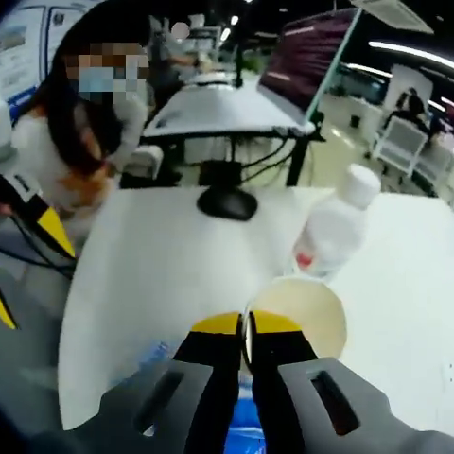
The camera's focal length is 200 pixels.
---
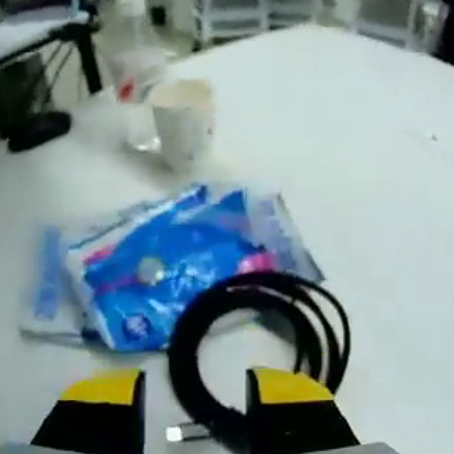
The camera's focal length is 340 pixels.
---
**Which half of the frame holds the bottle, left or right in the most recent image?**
Left

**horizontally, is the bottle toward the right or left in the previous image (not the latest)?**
Right

